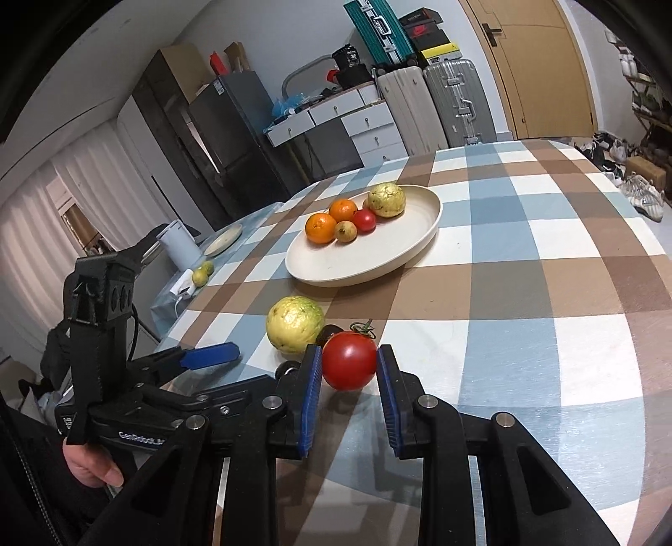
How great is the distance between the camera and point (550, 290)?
0.506 feet

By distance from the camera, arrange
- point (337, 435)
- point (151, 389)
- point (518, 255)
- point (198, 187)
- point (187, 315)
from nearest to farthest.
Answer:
point (151, 389)
point (337, 435)
point (518, 255)
point (187, 315)
point (198, 187)

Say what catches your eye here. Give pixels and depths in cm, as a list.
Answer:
- plate [402,256]: 22.1 cm
- counter [546,294]: 15.5 cm
- tomato [349,365]: 12.1 cm

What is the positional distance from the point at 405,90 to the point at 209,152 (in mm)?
1985

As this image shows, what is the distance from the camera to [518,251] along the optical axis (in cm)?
19.6

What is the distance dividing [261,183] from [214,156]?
2.278 feet

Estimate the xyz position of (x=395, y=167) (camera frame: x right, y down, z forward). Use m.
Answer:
(0.103, -0.265, 0.503)

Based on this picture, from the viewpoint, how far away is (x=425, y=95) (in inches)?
49.63

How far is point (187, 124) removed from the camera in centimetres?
188.9

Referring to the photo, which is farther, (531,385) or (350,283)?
(350,283)

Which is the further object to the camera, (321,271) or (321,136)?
(321,136)

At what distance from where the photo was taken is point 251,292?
35.0 cm

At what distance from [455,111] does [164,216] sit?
3.713 meters

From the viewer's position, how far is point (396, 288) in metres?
0.231

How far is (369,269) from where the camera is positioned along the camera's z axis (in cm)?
22.3

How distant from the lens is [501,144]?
0.401 m

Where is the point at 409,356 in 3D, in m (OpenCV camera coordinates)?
(0.043, 0.046, 0.175)

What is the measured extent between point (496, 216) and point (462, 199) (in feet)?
0.215
